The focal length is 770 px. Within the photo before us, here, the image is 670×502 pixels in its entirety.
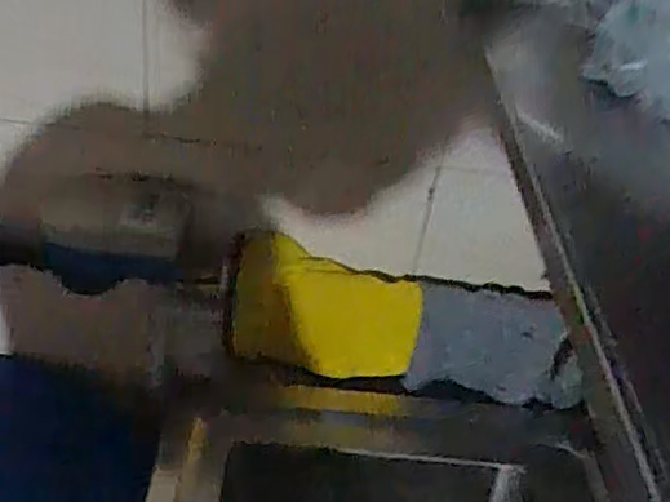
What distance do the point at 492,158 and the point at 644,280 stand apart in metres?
0.214

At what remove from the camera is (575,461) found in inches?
32.69

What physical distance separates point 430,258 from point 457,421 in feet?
0.577

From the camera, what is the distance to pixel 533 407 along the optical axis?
2.760 ft

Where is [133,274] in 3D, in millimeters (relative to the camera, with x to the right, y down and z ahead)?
(-218, 25, 822)

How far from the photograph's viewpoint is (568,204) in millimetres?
581

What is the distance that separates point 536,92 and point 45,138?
1.496 feet

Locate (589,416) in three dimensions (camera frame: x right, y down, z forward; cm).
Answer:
(26.9, 17.5, 82.3)

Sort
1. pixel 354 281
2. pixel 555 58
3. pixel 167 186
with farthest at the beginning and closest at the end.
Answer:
pixel 354 281 → pixel 167 186 → pixel 555 58

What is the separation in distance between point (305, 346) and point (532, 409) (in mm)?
256

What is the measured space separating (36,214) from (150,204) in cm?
12.9

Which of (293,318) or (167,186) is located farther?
(293,318)

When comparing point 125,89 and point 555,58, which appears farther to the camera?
point 125,89

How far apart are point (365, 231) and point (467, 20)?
238mm

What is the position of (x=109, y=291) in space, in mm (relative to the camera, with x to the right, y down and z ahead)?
(-249, 44, 837)

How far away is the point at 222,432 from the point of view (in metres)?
0.817

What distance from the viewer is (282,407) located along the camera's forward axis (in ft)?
2.742

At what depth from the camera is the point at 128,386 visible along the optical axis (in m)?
0.881

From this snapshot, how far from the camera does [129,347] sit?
2.865 ft

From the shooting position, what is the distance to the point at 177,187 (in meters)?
0.761

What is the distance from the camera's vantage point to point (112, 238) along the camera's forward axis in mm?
796

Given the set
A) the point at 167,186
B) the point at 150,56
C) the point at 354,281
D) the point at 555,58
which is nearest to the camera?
the point at 555,58

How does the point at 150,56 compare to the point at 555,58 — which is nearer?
the point at 555,58
